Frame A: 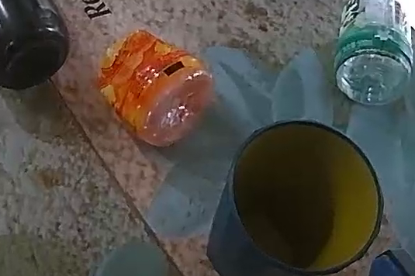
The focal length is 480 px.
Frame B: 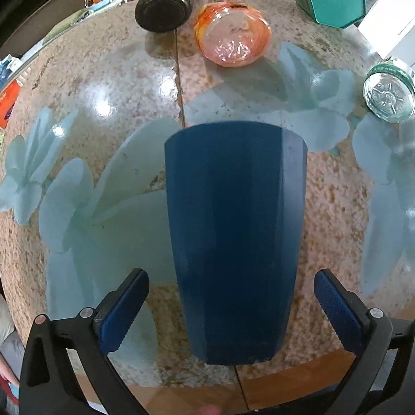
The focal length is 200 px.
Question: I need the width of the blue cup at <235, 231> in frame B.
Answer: Close to 5.7 centimetres.

